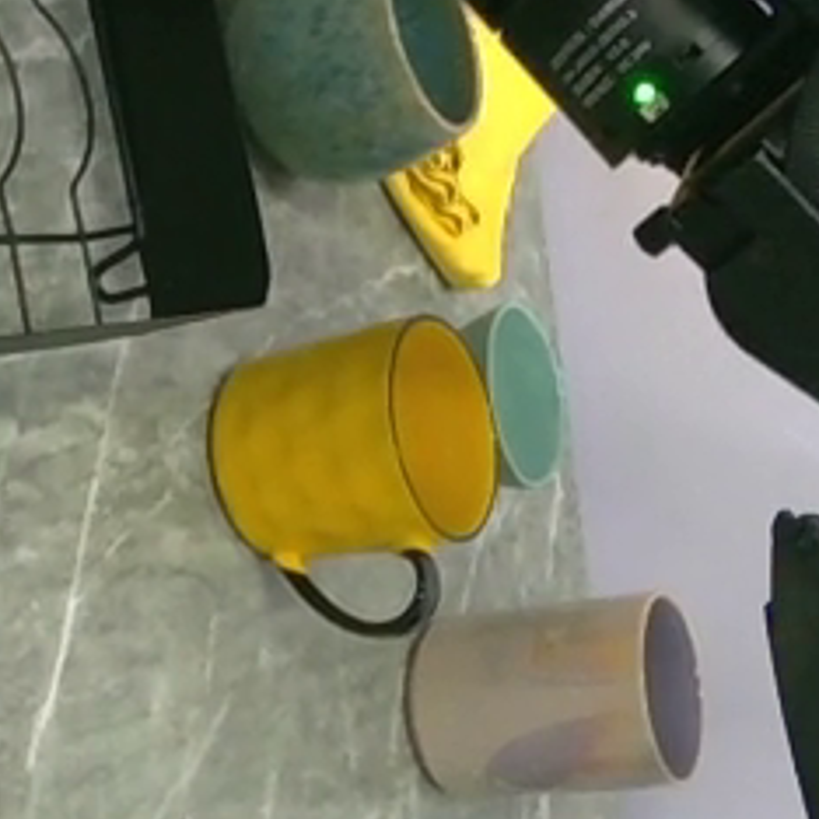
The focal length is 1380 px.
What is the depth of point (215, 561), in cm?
52.2
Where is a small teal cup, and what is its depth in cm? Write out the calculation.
Position in the image: (512, 348)
Edges: (500, 310), (547, 482)
Size in the image = √((547 − 500)² + (482 − 310)²) = 178 px
Real size ≈ 8.8 cm
Distance from the camera = focal length × real size / size in the image = 1380 × 8.8 / 178 = 68.2 cm
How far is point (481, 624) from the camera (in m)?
0.644
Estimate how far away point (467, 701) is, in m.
0.617
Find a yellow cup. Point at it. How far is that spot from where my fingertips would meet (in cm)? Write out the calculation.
Where the fingertips would meet: at (370, 536), depth ≈ 14.9 cm
Yellow cup: at (355, 435), depth ≈ 49.7 cm
Forward = object depth − fingertip depth = 49.7 − 14.9 = 34.8 cm
Right of the fingertips ≈ -1.9 cm
Down from the fingertips ≈ 0.5 cm
Total distance = √(forward² + right² + down²) = √(34.8² + (-1.9)² + 0.5²) = 34.9 cm
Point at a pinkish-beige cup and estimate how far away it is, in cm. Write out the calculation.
Position in the image: (582, 694)
Edges: (407, 715), (699, 686)
Size in the image = √((699 − 407)² + (715 − 686)²) = 293 px
Real size ≈ 13.7 cm
Distance from the camera = focal length × real size / size in the image = 1380 × 13.7 / 293 = 64.5 cm
